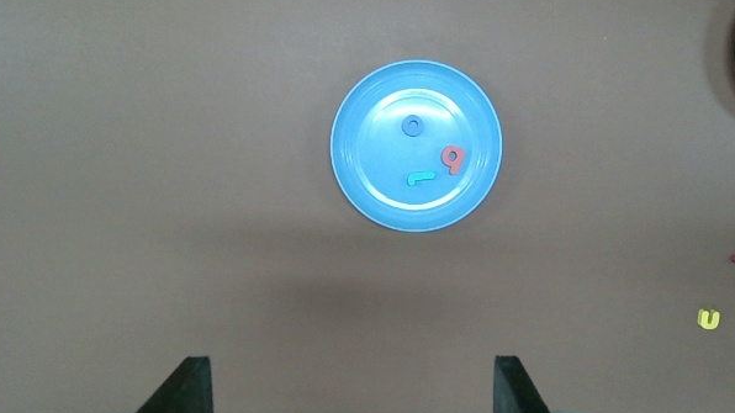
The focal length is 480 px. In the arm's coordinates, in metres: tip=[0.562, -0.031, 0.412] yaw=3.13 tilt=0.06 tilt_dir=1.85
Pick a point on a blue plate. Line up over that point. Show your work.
Blue plate: at (414, 131)
Going straight down, the gripper lands at: (371, 189)
Gap right in the picture ≈ 0.053 m
Gap up in the picture ≈ 0.067 m
Picture right, in the arm's axes = (cos(yaw), sin(yaw)) = (cos(3.13), sin(3.13)) = (-1.000, 0.012)
Picture up, in the arm's axes = (-sin(yaw), cos(yaw)) = (-0.012, -1.000)
Move = gap right · picture right + gap up · picture up = 0.053 · (-1.000, 0.012) + 0.067 · (-0.012, -1.000) = (-0.054, -0.066) m
Target = tip + move = (0.562, -0.031) + (-0.054, -0.066) = (0.508, -0.097) m
Distance to move = √((-0.054)² + (-0.066)²) = 0.085 m
Lined up before moving (within 0.02 m)? 0.085 ≥ 0.02, so no
